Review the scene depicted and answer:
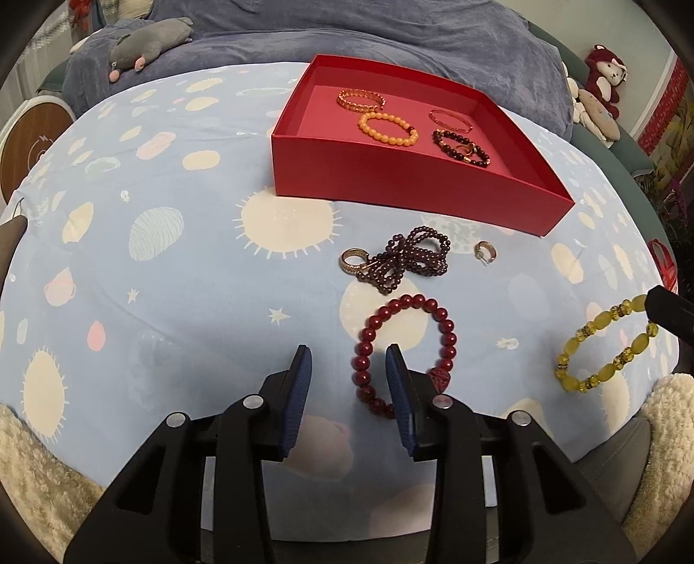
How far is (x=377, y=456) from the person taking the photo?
0.105 meters

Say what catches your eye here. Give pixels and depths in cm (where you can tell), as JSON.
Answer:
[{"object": "light blue cloth", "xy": [174, 269], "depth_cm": 13.5}, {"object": "small gold hoop", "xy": [486, 252]}, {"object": "knotted purple bead strand", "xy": [408, 263]}, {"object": "gold ring", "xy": [352, 260]}]

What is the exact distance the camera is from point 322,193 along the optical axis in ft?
0.565

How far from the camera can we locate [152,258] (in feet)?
0.446

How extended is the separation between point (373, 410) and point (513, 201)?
0.174 metres

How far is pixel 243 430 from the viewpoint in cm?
6.3

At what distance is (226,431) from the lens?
2.44 inches

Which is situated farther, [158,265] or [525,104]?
[525,104]

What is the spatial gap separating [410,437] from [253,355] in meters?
0.084

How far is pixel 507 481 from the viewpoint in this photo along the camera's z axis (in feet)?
0.160

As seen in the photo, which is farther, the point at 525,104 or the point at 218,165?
the point at 525,104

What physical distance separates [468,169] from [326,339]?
134 mm

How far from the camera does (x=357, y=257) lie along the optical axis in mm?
159

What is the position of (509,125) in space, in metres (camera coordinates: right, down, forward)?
(0.193, -0.186, 0.234)

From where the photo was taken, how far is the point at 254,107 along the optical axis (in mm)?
243

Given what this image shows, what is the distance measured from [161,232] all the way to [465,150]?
298 mm

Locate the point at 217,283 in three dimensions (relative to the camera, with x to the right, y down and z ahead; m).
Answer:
(-0.072, 0.001, 0.136)

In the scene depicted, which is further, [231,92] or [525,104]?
[525,104]
